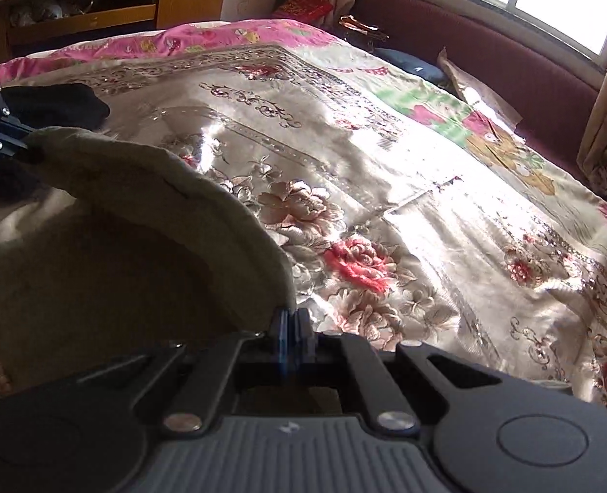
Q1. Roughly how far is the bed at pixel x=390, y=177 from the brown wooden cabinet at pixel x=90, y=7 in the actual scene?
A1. About 1.361 m

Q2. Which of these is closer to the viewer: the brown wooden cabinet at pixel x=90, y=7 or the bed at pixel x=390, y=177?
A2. The bed

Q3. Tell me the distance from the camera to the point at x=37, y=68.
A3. About 0.614 m

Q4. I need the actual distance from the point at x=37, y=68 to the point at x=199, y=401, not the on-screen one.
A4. About 0.940 m

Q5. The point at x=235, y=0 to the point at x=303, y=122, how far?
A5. About 1.958 m

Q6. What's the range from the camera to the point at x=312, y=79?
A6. About 0.804 m

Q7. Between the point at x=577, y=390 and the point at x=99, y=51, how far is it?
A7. About 1.222 m

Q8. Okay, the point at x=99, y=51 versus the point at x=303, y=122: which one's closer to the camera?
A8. The point at x=303, y=122

